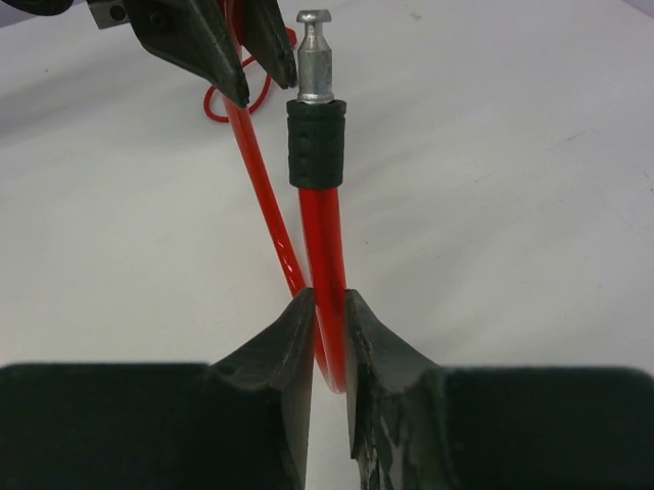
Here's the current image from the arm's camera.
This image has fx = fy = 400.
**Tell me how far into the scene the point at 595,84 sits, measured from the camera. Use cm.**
37.7 centimeters

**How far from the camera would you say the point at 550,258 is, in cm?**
28.7 centimeters

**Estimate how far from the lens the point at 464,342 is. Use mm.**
261 millimeters

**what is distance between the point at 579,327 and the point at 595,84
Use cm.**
25.6 centimeters

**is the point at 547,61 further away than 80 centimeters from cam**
no

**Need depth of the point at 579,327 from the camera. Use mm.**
260 millimeters

